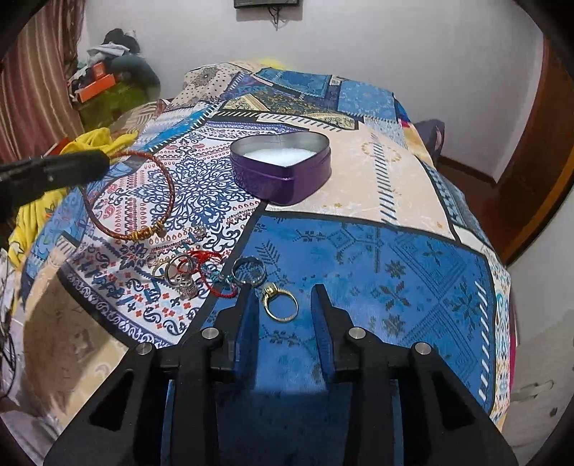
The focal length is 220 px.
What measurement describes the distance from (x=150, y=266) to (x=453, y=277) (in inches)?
8.48

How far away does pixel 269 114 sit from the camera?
32.2 centimetres

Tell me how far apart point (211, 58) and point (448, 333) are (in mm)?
1730

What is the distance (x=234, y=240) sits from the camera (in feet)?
0.524

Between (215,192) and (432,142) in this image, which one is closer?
(215,192)

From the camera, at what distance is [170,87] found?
4.211 feet

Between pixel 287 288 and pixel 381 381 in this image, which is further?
pixel 287 288

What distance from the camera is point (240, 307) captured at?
0.309 ft

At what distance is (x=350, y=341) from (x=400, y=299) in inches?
2.39

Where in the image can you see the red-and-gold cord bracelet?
(133, 194)

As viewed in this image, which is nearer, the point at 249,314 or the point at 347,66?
the point at 249,314

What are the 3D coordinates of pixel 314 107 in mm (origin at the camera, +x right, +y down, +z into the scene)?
(63, -236, 349)

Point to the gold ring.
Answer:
(282, 305)

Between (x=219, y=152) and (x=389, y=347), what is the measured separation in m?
0.278

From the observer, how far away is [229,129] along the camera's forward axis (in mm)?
307

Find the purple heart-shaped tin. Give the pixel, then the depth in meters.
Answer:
(282, 167), 0.159 meters

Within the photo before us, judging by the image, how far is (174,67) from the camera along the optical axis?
114.3 centimetres

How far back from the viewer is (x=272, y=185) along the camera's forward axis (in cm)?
17.1

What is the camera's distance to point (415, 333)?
0.316 ft

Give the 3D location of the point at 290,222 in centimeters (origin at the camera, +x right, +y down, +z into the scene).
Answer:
(0.8, -1.1, 16.7)
